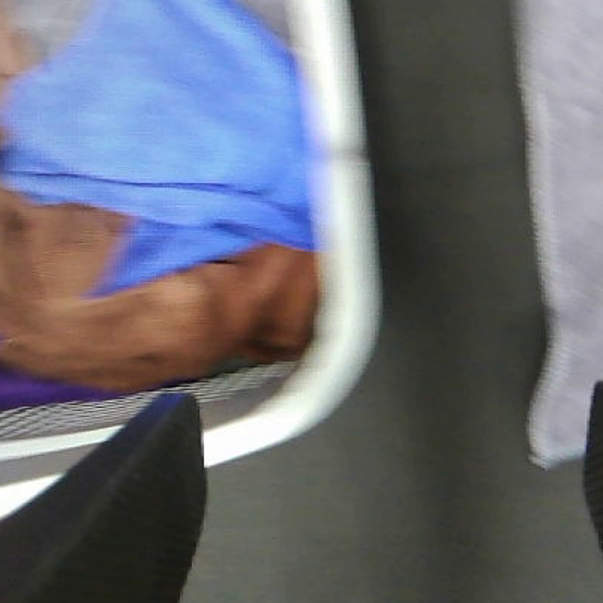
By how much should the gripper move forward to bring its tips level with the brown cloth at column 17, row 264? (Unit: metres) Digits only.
0.231
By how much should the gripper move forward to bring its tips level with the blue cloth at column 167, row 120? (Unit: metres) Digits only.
0.265
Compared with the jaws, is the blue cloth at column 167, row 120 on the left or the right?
left
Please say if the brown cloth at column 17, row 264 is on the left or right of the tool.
left
